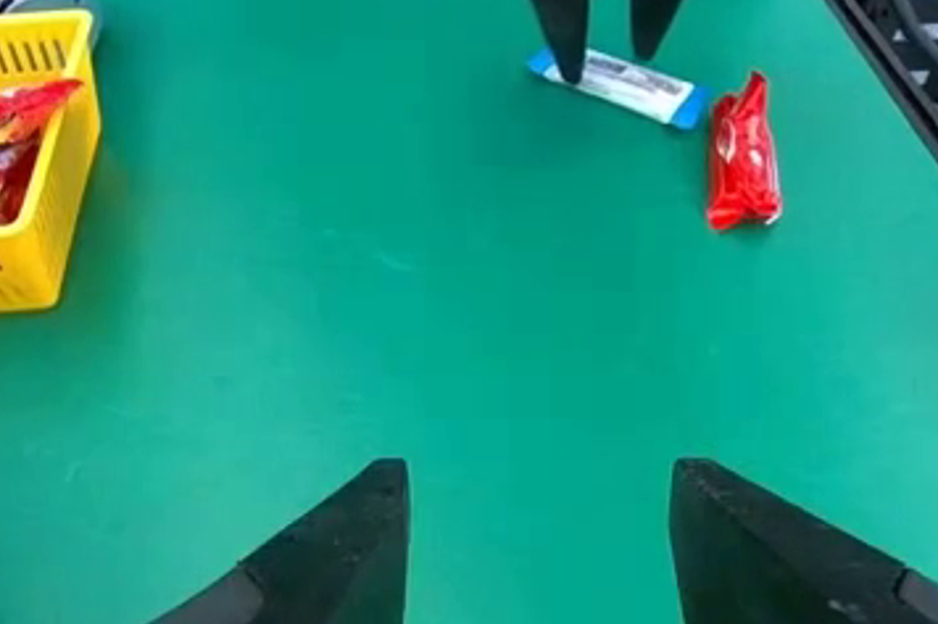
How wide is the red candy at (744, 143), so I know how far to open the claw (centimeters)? 2.9
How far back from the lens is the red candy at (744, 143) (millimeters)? 387
